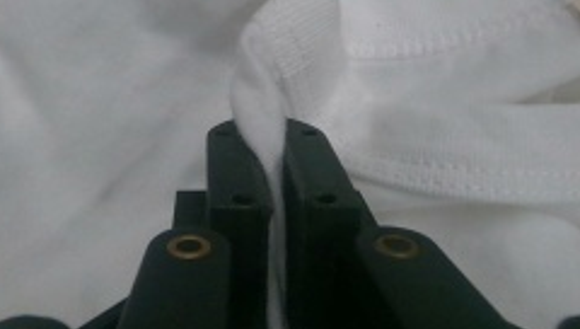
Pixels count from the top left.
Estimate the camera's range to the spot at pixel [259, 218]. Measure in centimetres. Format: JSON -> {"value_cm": 7.6}
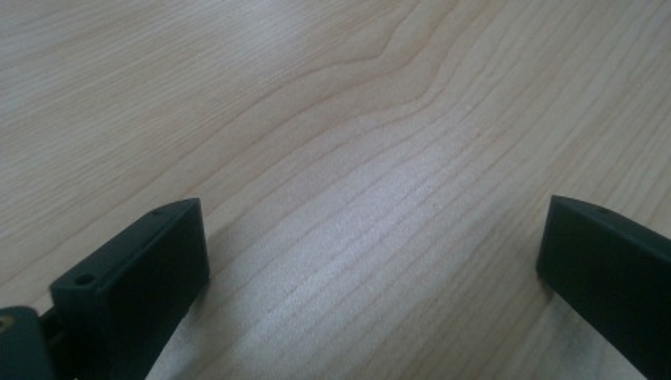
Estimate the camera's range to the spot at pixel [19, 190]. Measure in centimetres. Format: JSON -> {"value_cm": 10.8}
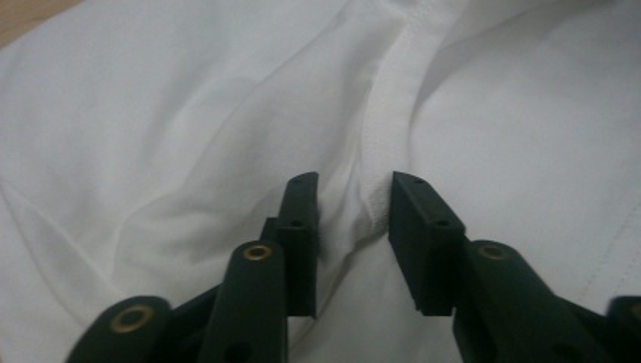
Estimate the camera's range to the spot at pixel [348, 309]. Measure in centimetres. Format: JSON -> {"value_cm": 8.7}
